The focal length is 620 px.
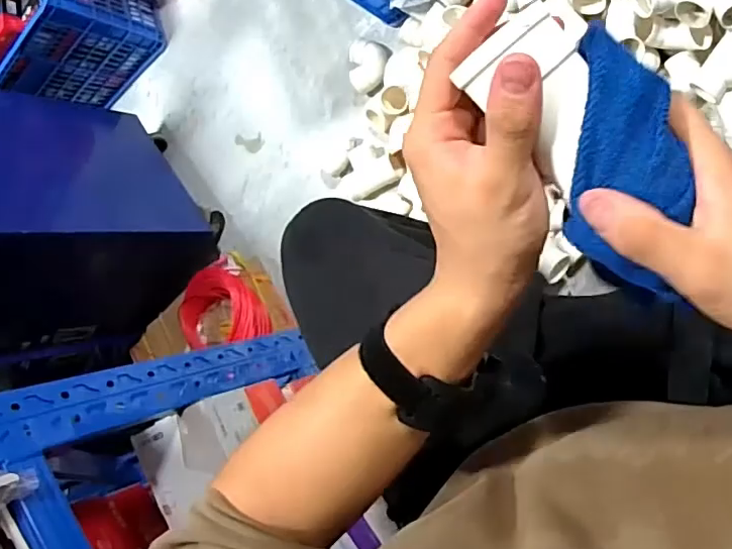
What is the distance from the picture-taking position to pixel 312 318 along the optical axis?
2.200ft

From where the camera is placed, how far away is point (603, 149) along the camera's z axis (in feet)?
0.816

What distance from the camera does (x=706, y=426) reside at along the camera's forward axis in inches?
14.08

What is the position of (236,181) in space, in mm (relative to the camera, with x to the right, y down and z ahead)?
(-314, -215, 1452)

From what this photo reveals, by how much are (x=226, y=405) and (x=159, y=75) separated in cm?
109.5

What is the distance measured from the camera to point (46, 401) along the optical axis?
0.650 m

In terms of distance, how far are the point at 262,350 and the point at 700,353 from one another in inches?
30.36

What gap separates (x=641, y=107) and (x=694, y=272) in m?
0.079

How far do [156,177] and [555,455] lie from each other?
1277mm

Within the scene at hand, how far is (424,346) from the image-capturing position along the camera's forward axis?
32.4 cm

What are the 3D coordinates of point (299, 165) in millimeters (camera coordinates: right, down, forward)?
(-150, -234, 1345)

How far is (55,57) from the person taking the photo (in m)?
1.373

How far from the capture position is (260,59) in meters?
1.384

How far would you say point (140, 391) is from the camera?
2.578 feet

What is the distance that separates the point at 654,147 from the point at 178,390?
0.759 m

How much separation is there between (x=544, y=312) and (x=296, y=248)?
305 millimetres

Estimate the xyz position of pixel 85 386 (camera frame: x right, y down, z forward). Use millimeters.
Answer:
(-356, 136, 711)

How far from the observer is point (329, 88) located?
4.233 feet
